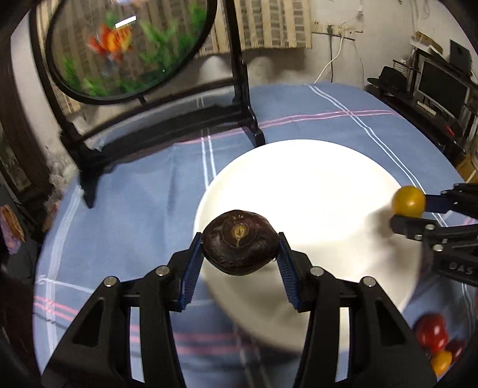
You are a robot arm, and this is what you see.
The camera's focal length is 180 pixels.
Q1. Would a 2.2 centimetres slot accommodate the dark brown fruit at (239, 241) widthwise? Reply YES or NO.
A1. NO

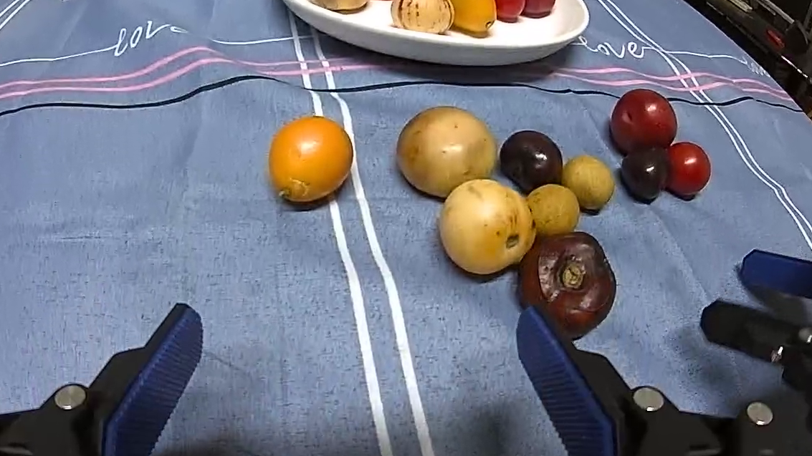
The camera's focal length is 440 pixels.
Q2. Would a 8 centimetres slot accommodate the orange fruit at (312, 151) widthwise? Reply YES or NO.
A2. YES

